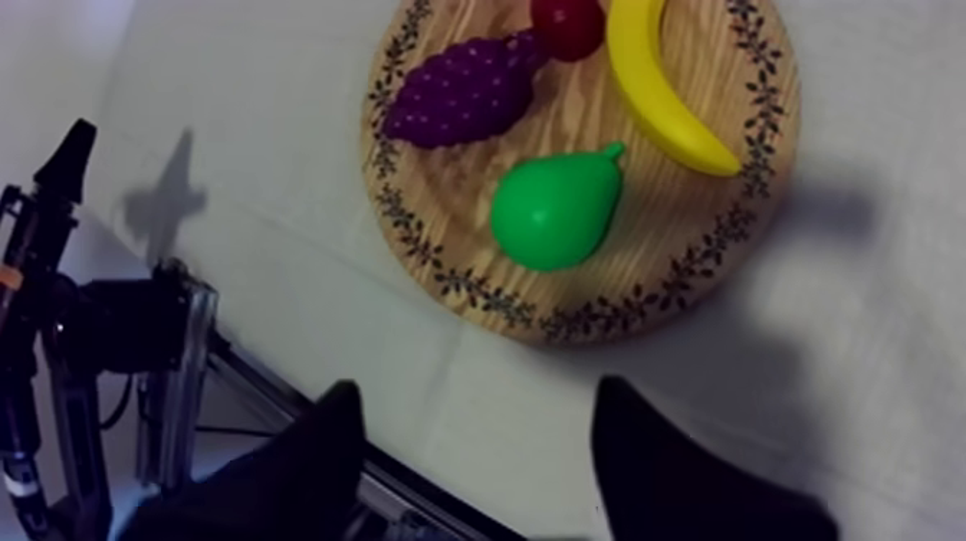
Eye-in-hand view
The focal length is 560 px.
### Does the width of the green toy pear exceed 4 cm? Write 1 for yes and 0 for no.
1

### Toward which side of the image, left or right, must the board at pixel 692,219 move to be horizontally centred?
Left

